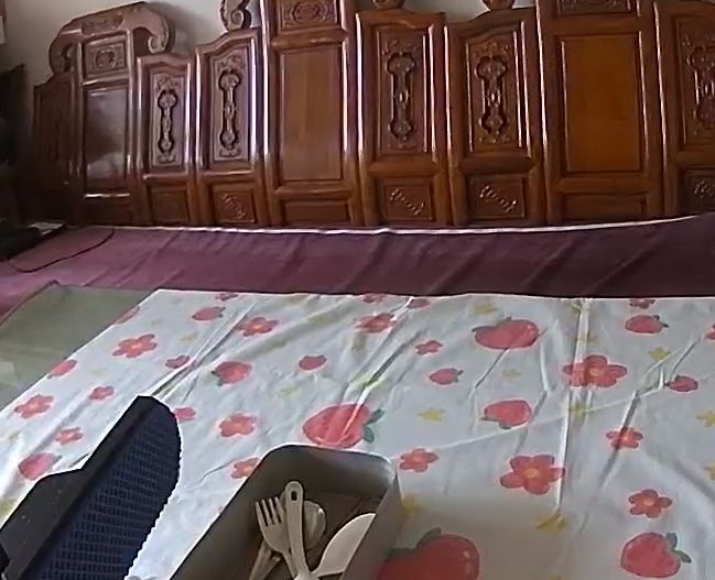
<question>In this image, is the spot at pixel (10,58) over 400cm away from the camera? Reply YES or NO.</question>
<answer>NO</answer>
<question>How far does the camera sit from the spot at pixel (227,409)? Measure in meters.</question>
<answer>0.755m</answer>
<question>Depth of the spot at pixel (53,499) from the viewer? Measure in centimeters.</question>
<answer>9.2cm</answer>
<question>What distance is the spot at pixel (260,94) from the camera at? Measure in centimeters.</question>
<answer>169.8cm</answer>
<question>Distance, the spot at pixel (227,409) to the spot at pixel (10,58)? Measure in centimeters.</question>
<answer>196.6cm</answer>
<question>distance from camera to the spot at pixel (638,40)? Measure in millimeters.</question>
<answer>1309mm</answer>
